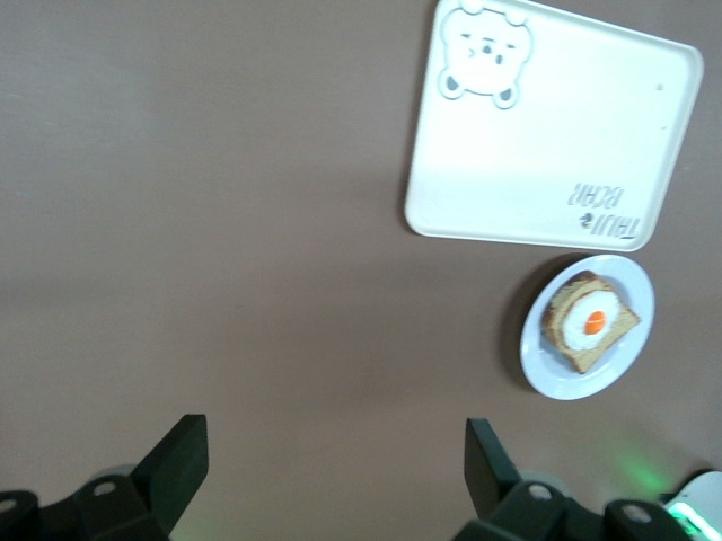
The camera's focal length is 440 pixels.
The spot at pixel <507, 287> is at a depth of 58.8 cm.
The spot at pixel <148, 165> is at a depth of 42.4 cm.
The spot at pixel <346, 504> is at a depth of 61.7 cm.
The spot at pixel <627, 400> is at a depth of 72.6 cm.
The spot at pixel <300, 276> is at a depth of 50.1 cm.
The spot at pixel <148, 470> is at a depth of 11.6 cm.
